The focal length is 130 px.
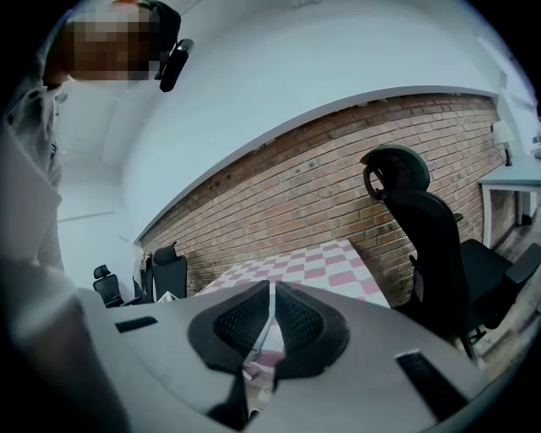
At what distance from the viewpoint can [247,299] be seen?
74 millimetres

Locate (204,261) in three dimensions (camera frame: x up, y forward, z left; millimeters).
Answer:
(-421, 1076, 623)

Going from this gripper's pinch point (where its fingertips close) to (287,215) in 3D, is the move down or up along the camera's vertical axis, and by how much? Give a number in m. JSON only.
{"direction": "up", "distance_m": 0.061}

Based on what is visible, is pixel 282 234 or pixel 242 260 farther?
pixel 242 260

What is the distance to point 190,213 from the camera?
105.6cm

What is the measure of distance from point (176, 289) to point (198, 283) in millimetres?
409

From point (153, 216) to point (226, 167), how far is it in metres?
1.090

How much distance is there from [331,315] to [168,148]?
1.443 meters

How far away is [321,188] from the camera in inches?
26.40

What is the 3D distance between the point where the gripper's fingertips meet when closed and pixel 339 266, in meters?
0.425

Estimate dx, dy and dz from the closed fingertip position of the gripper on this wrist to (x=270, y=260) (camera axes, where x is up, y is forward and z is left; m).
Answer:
(-0.214, 0.655, -0.001)

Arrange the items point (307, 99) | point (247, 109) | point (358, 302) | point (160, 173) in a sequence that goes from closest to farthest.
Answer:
point (358, 302), point (307, 99), point (247, 109), point (160, 173)

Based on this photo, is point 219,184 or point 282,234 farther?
point 219,184

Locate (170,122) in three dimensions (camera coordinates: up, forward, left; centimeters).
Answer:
(89.7, 85.5, 96.4)

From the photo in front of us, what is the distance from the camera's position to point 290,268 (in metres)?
0.563

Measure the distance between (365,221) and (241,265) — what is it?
0.836 meters

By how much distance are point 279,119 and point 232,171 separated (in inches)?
18.14

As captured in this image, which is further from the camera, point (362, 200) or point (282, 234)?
point (282, 234)

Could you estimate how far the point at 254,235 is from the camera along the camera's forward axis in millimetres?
854

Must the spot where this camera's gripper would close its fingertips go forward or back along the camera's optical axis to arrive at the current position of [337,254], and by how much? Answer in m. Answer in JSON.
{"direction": "forward", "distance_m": 0.402}

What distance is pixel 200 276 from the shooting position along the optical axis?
1.141m

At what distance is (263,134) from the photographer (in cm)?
61.0

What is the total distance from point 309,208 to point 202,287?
133.9cm

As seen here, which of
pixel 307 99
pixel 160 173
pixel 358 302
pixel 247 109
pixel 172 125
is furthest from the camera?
pixel 160 173

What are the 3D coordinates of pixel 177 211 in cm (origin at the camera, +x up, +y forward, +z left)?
(5.7, 112.6, 95.1)

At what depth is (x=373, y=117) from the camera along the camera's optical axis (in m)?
0.502

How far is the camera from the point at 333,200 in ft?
2.157
